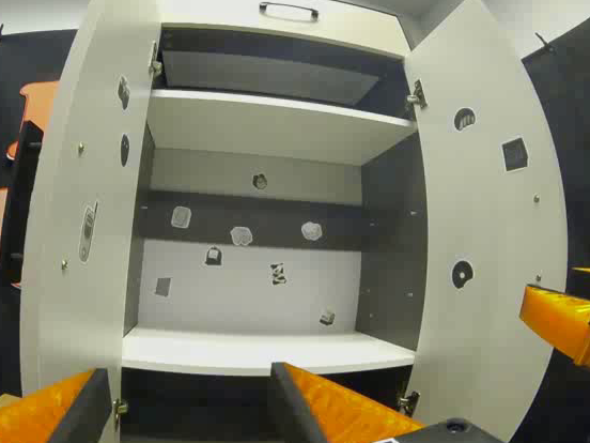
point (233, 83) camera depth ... 75.7 cm.
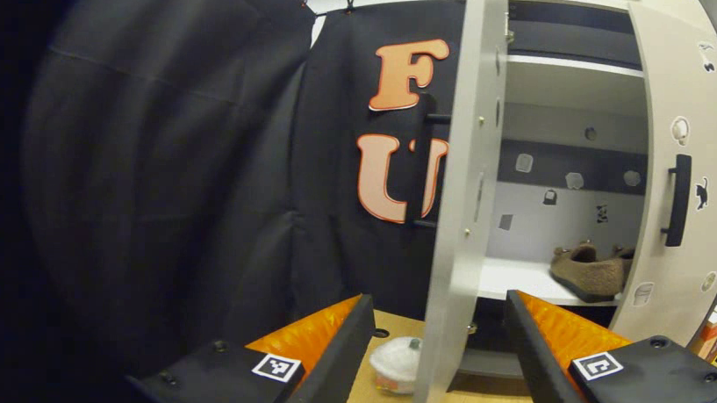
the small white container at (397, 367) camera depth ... 45.5 cm.
